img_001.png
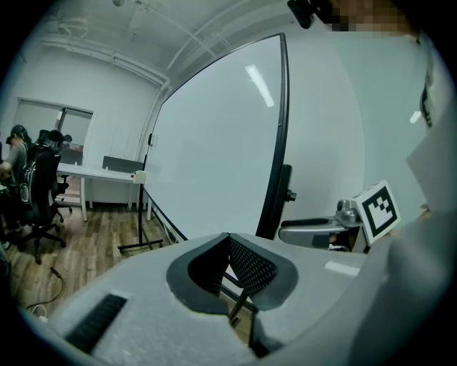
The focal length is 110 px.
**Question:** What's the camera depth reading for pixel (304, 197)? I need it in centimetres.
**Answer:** About 55.0cm

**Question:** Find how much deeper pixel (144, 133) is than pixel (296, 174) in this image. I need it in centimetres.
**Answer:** About 123.7cm

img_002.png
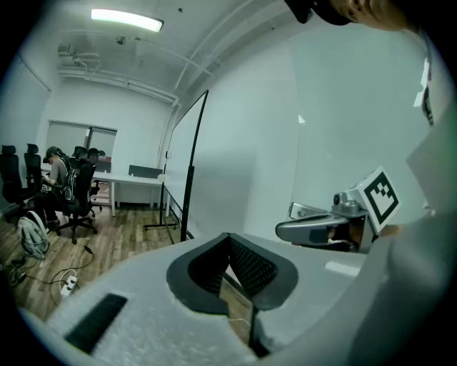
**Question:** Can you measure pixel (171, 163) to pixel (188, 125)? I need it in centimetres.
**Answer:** About 54.6cm

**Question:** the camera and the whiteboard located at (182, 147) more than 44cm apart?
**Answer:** Yep

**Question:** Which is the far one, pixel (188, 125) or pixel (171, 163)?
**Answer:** Pixel (171, 163)

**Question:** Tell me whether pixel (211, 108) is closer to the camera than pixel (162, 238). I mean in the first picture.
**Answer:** Yep

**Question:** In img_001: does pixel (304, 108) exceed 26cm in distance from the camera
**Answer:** Yep

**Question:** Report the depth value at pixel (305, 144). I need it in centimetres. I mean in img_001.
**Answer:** About 56.9cm

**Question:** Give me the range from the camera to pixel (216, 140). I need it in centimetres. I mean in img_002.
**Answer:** About 137.4cm

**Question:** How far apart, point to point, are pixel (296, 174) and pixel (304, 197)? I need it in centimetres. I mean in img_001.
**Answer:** About 14.6cm

